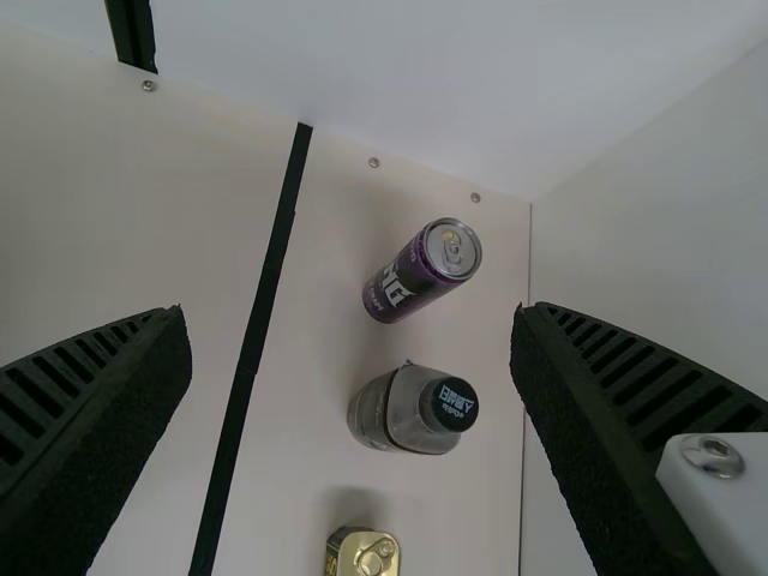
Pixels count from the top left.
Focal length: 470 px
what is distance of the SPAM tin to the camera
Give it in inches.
15.3 inches

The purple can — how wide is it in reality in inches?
2.1 inches

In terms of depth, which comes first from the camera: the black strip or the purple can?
the purple can

